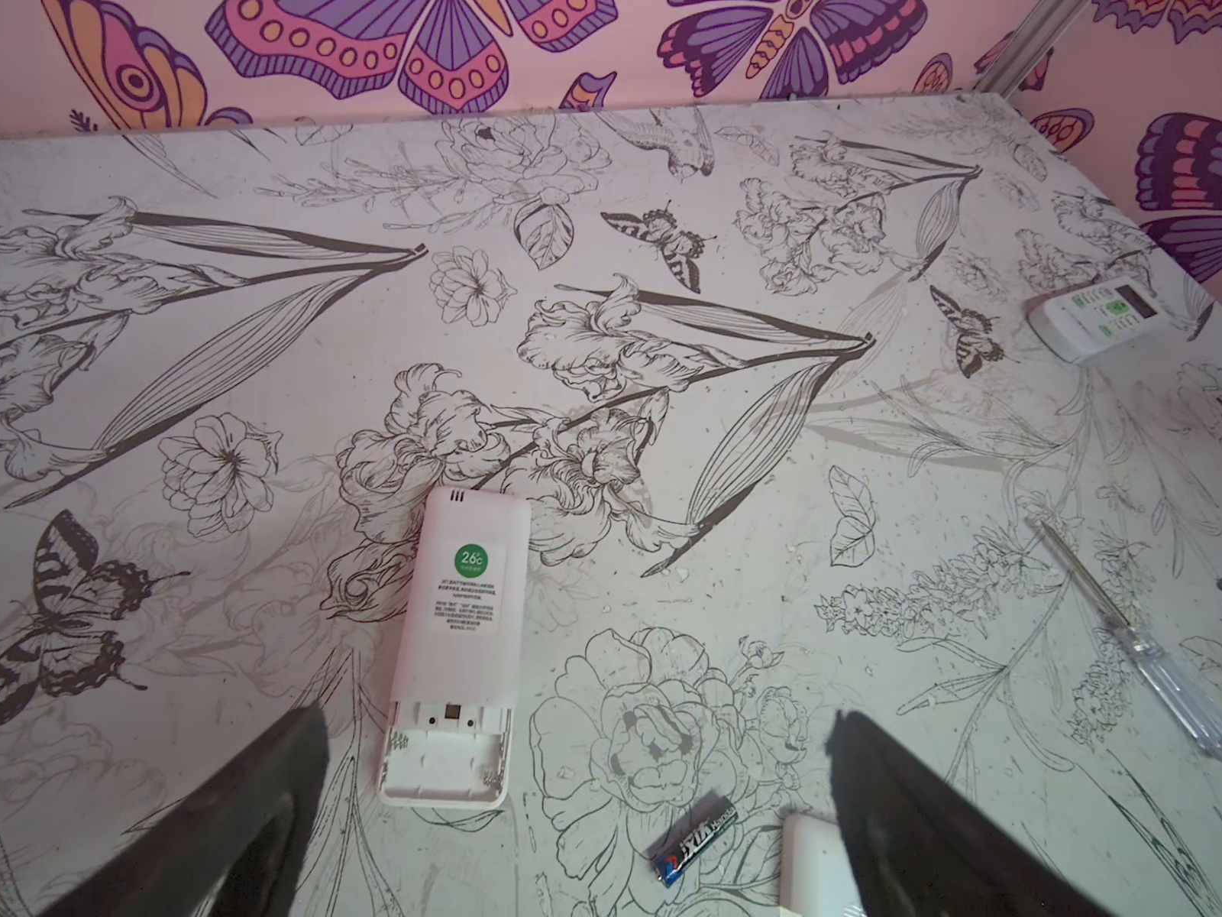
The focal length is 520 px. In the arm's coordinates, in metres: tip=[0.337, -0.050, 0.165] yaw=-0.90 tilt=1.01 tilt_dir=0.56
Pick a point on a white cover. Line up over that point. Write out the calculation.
White cover: pixel (810, 866)
Where the gripper would land: (507, 763)
Gap right in the image ≈ 0.133 m
Gap up in the image ≈ -0.037 m
Image right, in the arm's axes = (cos(yaw), sin(yaw)) = (cos(-0.90), sin(-0.90)) = (0.622, -0.783)
Image up, in the arm's axes = (-sin(yaw), cos(yaw)) = (0.783, 0.622)
Move = gap right * image right + gap up * image up = 0.133 * (0.622, -0.783) + (-0.037) * (0.783, 0.622) = (0.054, -0.127) m
Target = tip + move = (0.337, -0.050) + (0.054, -0.127) = (0.391, -0.177) m
Distance to move = sqrt(0.054^2 + (-0.127)^2) = 0.138 m
Lined up to begin with (within 0.02 m)? 0.138 >= 0.02, so no
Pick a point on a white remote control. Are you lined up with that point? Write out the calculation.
White remote control: pixel (460, 635)
Where the gripper would land: (507, 763)
Gap right in the image ≈ -0.024 m
Gap up in the image ≈ 0.047 m
Image right, in the arm's axes = (cos(yaw), sin(yaw)) = (cos(-0.90), sin(-0.90)) = (0.622, -0.783)
Image up, in the arm's axes = (-sin(yaw), cos(yaw)) = (0.783, 0.622)
Move = gap right * image right + gap up * image up = -0.024 * (0.622, -0.783) + 0.047 * (0.783, 0.622) = (0.022, 0.048) m
Target = tip + move = (0.337, -0.050) + (0.022, 0.048) = (0.359, -0.002) m
Distance to move = sqrt(0.022^2 + 0.048^2) = 0.053 m
Lined up (within 0.02 m)? 0.053 >= 0.02, so no
